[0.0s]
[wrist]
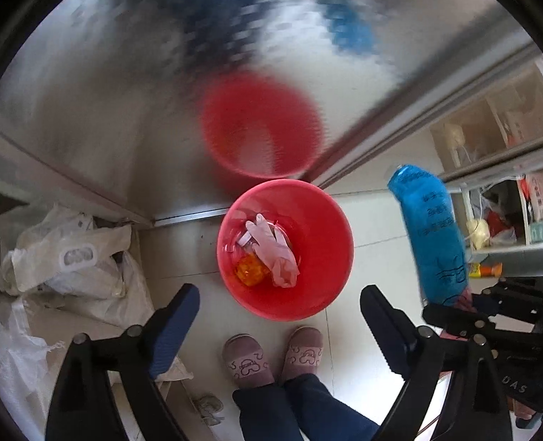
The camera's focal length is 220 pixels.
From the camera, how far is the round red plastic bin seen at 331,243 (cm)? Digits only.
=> 37.3
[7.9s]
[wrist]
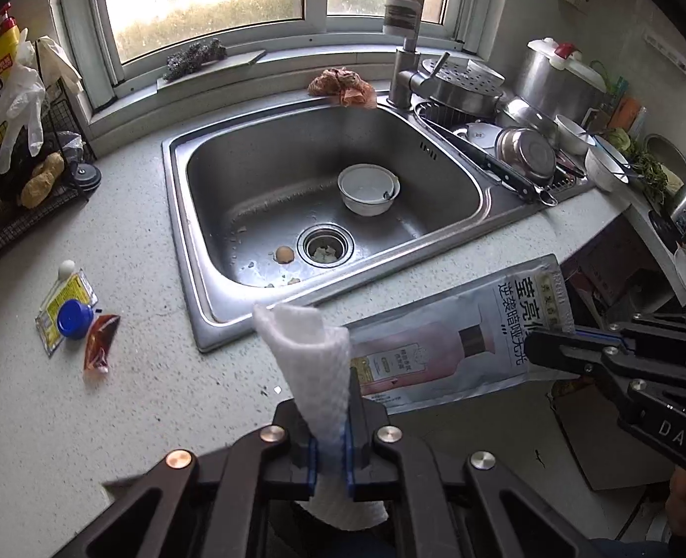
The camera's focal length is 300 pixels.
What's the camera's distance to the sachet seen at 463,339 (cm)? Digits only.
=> 14.5
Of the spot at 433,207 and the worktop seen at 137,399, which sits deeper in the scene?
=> spot at 433,207
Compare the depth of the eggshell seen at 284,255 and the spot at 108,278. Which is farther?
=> eggshell seen at 284,255
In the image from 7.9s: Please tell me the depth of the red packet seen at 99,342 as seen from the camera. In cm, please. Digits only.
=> 22.5
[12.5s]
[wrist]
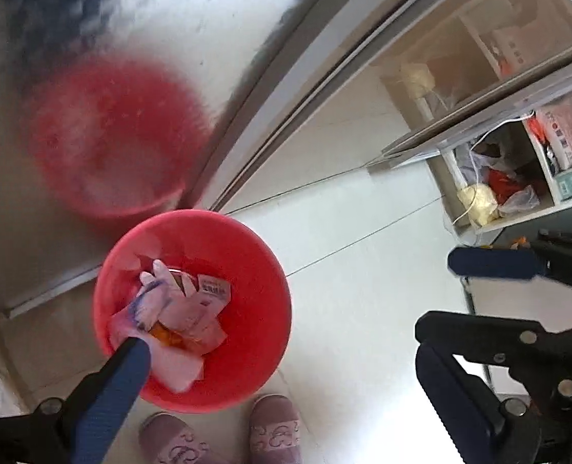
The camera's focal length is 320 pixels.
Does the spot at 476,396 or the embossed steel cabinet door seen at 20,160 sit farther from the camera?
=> embossed steel cabinet door seen at 20,160
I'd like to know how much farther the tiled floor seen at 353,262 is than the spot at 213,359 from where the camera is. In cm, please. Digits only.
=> 28.2
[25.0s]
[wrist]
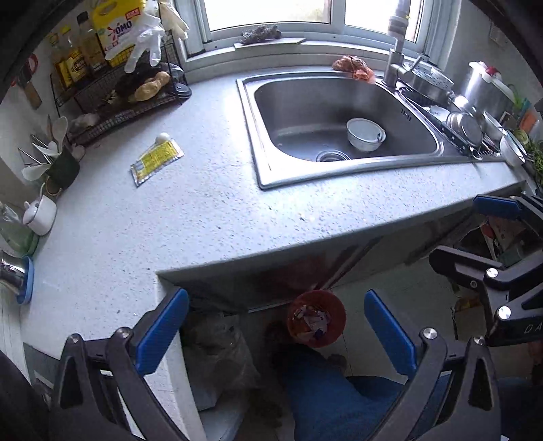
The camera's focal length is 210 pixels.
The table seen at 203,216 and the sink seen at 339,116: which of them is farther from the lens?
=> sink
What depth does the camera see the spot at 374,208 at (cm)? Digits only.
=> 24.8
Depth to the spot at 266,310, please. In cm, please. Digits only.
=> 87.9
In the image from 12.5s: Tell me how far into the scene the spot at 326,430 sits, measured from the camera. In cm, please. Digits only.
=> 56.7
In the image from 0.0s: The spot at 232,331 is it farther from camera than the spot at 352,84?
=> yes
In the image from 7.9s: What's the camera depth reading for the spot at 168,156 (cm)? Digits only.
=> 39.0
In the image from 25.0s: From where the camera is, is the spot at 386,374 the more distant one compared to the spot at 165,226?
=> yes
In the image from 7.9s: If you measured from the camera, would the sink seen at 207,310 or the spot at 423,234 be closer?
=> sink seen at 207,310
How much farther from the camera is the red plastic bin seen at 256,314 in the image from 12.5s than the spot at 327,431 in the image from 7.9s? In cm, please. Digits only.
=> 32.7
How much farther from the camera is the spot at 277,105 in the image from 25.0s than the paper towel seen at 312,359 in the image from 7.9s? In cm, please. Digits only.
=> 43.7
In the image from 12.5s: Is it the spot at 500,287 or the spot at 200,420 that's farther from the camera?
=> spot at 500,287
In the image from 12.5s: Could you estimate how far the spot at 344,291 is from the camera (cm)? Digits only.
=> 67.0
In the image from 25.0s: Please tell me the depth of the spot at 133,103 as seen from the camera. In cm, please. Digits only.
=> 36.7
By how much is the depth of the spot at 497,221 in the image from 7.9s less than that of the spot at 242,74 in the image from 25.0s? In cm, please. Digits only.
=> 11.8
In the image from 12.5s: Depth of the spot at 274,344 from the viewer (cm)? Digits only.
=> 35.0
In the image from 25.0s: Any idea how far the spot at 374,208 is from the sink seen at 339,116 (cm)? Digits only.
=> 47.1
